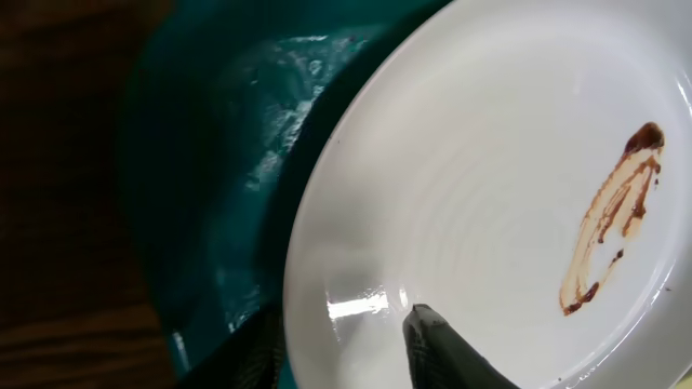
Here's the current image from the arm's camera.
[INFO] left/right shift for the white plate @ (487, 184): Right: 1.8 inches
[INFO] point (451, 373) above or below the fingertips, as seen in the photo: Below
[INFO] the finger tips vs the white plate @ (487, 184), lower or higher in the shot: Lower
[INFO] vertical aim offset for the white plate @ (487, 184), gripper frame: Up: 1.0 inches
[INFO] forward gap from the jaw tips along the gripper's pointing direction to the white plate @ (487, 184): 1.3 inches
